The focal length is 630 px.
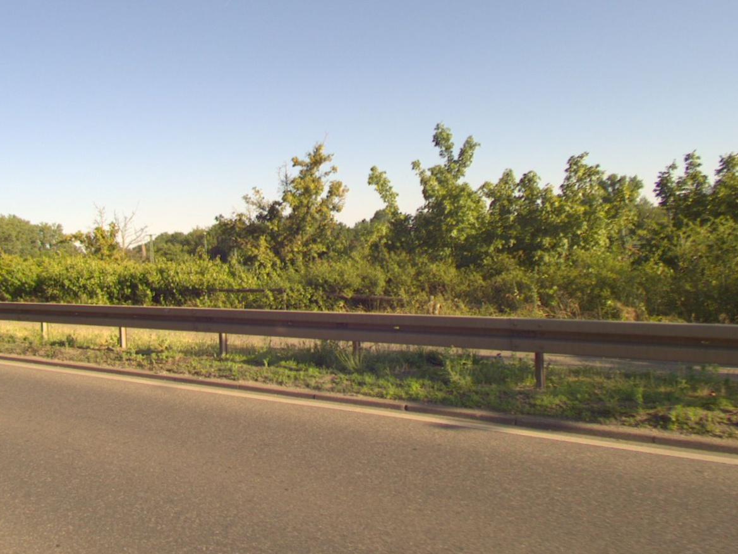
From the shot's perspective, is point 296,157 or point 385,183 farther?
point 296,157

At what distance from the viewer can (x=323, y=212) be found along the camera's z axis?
1527cm

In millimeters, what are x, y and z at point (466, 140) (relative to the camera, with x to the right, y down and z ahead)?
(2154, -2988, 14593)

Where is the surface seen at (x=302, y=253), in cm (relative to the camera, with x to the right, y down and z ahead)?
(-156, -54, 1463)

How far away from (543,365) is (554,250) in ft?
16.6

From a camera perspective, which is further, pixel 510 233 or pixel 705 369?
pixel 510 233

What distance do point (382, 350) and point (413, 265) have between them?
373 cm

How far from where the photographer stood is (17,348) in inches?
367

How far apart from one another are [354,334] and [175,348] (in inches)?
140

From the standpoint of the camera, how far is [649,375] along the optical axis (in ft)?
23.1

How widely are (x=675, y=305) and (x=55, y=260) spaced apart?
15.8m

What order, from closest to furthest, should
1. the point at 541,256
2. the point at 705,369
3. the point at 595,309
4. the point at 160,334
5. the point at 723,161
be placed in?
the point at 705,369, the point at 160,334, the point at 595,309, the point at 541,256, the point at 723,161

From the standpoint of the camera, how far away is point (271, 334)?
7284 millimetres

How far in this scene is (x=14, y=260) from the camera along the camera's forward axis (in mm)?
18769

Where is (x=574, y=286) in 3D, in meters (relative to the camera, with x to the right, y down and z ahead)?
(3.18, 0.14, 10.54)

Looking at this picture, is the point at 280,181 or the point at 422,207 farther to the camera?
the point at 280,181

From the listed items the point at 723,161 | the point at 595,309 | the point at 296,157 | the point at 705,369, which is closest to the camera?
the point at 705,369

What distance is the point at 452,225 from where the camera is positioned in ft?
43.3

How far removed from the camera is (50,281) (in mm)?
15905

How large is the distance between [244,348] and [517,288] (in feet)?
15.5

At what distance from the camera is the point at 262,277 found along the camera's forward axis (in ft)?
45.6

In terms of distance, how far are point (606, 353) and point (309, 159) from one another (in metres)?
11.5

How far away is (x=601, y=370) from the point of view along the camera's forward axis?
7.41 m
